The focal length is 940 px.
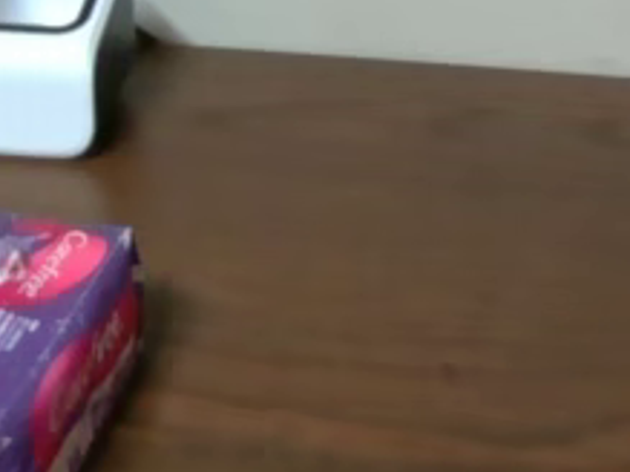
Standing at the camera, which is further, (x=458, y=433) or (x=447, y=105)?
(x=447, y=105)

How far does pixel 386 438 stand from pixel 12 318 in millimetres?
132

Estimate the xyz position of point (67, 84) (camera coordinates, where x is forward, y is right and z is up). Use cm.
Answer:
(46.2, -12.2, 7.5)

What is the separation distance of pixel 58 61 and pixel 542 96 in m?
0.282

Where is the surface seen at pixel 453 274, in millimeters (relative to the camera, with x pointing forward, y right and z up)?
(408, 61, -17)

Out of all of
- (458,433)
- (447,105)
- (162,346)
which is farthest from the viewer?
(447,105)

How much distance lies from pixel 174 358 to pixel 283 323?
0.046 m

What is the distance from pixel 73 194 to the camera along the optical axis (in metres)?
0.462

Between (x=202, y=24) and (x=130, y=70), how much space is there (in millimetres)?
61

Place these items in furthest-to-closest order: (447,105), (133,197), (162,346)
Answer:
(447,105), (133,197), (162,346)

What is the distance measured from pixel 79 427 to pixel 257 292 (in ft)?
0.376

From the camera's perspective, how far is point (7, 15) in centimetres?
48.2

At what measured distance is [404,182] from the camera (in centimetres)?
47.5

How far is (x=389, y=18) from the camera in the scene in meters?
0.589

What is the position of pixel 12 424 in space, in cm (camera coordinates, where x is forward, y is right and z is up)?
(26.5, -8.3, -5.2)

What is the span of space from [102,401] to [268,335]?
0.079 metres

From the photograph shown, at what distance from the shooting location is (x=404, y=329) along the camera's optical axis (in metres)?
0.378

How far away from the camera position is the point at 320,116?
21.01 inches

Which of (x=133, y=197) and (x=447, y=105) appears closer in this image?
(x=133, y=197)

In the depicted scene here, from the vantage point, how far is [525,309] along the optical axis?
0.389 m

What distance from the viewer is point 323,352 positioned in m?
0.366

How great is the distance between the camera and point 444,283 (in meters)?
0.402
